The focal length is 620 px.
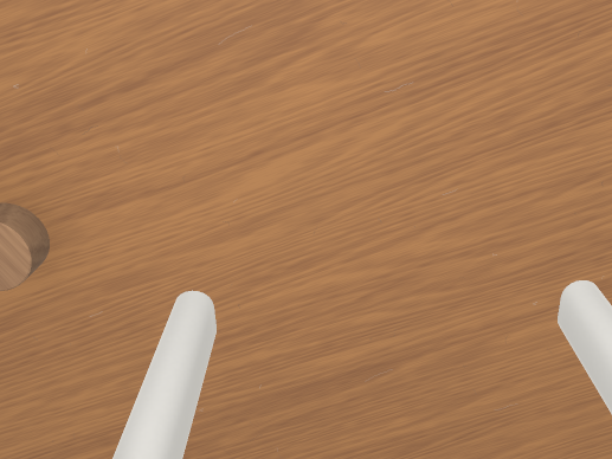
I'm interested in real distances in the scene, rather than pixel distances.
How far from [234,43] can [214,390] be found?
189 mm

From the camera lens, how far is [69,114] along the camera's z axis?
11.46 inches

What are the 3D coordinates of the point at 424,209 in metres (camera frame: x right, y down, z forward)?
(0.059, -0.010, 0.301)

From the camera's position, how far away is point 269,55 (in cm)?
27.6

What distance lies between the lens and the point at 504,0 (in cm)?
26.1

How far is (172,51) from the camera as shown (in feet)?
0.91

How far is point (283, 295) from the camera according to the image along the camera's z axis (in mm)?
324

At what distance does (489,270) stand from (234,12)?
0.576ft

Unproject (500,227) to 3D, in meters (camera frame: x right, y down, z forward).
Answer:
(0.097, -0.001, 0.303)

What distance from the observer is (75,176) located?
30.3cm

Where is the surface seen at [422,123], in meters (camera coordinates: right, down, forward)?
(0.054, -0.050, 0.284)

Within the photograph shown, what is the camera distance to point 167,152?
0.971 ft

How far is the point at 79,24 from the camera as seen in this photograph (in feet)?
0.90

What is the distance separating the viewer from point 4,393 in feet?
1.17
